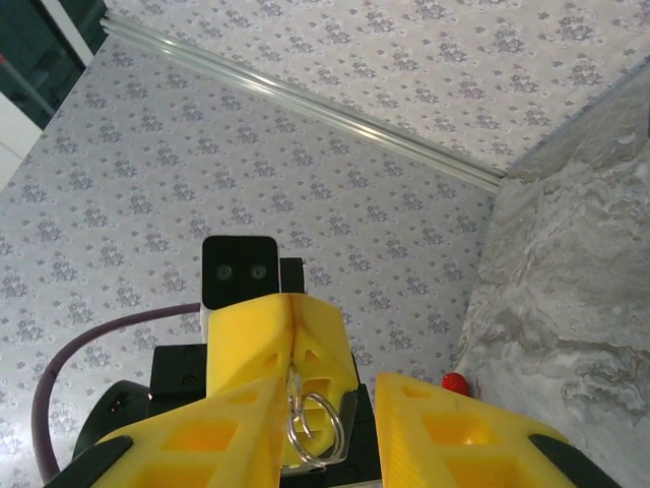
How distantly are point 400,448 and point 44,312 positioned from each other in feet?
2.762

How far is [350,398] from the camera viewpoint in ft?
0.440

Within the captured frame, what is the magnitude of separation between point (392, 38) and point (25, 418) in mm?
899

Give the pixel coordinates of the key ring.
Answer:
[310,422]

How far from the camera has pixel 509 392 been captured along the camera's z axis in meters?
0.537

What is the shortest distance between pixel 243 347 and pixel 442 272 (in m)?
0.765

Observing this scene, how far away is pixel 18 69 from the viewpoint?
7.296ft

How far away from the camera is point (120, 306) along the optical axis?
28.97 inches

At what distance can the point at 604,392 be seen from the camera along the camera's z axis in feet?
1.273

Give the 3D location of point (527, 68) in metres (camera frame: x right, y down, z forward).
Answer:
(0.321, -0.280, 0.626)

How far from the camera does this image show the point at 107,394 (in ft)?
0.766

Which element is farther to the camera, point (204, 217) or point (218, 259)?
point (204, 217)

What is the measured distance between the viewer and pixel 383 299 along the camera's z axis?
0.806 m

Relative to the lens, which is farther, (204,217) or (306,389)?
(204,217)

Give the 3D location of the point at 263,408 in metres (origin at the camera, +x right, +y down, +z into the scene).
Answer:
(-0.012, 0.031, 0.074)

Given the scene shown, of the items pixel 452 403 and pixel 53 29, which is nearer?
pixel 452 403

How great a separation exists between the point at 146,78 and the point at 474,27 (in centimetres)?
67.7

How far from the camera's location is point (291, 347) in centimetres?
11.9
